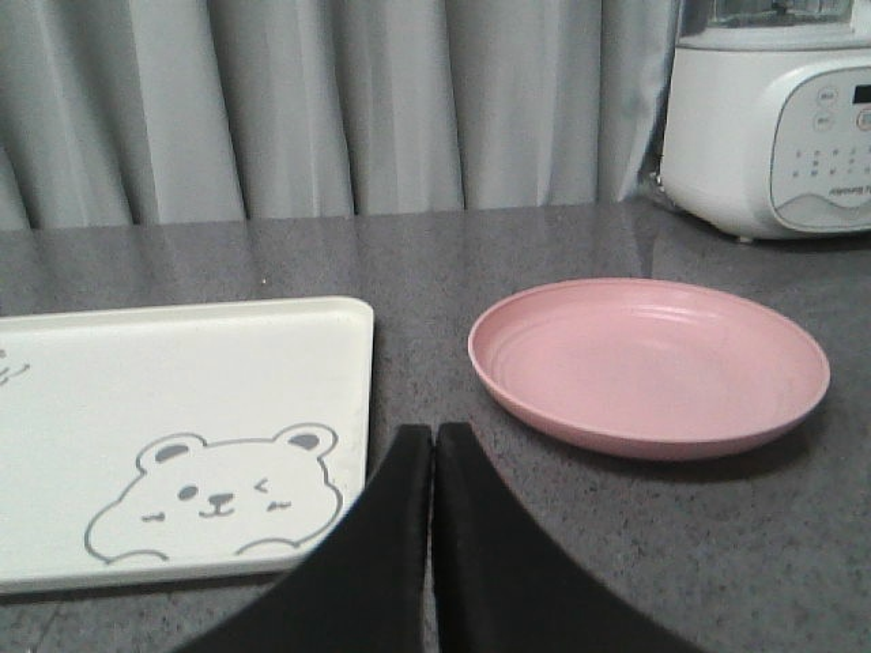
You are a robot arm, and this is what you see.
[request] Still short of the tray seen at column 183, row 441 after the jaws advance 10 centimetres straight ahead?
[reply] yep
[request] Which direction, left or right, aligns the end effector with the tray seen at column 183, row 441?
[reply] left
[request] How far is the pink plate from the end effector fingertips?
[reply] ~32.0 centimetres
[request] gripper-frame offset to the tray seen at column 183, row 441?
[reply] 13.5 centimetres left, 13.1 centimetres down, 21.7 centimetres forward
